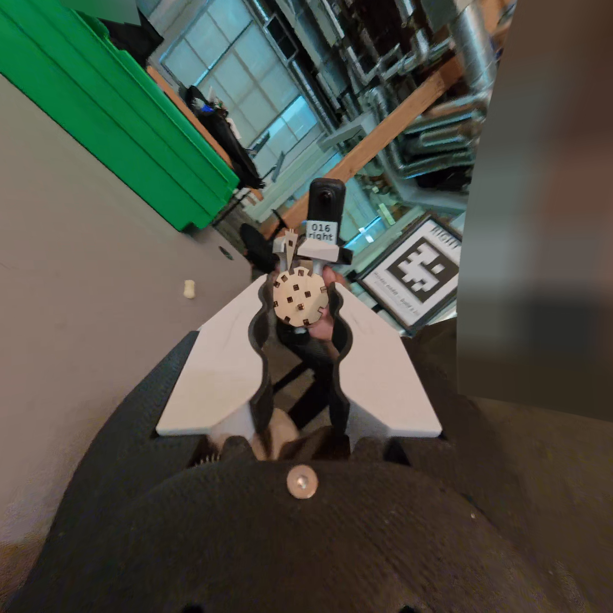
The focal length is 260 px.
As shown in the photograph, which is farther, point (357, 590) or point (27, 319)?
point (27, 319)

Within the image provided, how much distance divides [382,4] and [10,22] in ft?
14.324

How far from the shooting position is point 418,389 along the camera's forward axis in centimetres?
7.4

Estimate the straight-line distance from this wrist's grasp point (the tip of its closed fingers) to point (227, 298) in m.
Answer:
0.223

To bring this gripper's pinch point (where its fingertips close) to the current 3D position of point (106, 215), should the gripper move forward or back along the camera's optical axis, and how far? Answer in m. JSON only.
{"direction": "forward", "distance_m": 0.099}

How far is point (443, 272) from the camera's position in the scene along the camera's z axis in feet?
2.417

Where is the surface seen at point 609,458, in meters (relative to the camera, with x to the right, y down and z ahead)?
(0.207, 0.104, 0.176)

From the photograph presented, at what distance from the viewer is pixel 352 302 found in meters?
0.112

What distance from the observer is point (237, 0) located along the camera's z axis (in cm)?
481.5

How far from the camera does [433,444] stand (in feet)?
0.199

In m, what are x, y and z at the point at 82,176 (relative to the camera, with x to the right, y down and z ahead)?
(-0.230, -0.133, 0.264)

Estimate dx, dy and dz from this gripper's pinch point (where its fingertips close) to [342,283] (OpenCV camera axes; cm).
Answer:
(3.9, -1.1, 12.8)

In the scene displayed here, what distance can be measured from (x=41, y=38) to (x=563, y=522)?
1.949ft

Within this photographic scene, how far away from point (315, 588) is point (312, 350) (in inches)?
12.92

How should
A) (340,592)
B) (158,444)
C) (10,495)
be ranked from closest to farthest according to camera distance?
(340,592)
(158,444)
(10,495)

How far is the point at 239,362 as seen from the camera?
0.082 metres

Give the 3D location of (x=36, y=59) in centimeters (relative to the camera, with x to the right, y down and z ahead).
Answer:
(-28.0, -25.6, 26.6)

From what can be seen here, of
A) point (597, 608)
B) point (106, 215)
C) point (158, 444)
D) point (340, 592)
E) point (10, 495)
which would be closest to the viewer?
point (340, 592)

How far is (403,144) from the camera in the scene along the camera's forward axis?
3.518 m

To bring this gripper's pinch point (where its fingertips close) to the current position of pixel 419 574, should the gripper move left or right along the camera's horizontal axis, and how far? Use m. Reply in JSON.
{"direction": "right", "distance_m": 0.017}

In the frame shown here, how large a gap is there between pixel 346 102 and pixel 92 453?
5.642 meters

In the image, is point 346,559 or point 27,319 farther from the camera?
point 27,319

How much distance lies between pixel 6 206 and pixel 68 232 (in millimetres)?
33

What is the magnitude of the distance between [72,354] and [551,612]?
193mm

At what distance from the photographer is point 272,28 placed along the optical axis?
4.539m

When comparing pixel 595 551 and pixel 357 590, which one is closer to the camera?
pixel 357 590

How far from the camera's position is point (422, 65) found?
2.767 m
